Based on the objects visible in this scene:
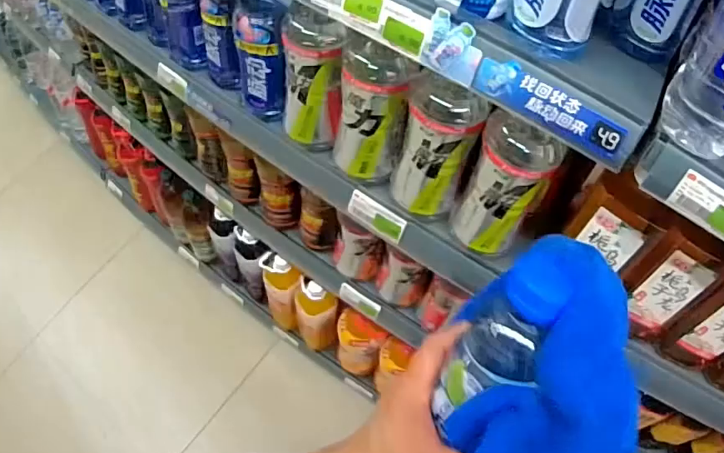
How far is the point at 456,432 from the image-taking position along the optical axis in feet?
0.868

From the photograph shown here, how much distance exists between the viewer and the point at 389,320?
0.905m

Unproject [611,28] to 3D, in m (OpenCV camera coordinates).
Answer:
(0.222, -0.174, 0.394)

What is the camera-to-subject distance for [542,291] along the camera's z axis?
25.5cm

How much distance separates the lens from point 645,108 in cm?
35.1

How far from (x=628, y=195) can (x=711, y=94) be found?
0.161 metres

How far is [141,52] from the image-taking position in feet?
2.587

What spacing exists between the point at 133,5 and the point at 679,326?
36.33 inches

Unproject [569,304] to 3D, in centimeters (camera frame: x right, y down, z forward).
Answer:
(10.5, 4.2, 24.6)

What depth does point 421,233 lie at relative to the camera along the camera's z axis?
0.643 metres

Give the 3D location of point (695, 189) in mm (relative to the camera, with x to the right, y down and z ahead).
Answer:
(259, -23, 338)

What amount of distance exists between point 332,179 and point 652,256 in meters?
0.407

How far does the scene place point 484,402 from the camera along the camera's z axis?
0.843ft

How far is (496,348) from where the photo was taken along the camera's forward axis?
277 millimetres

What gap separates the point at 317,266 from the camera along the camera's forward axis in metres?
0.951
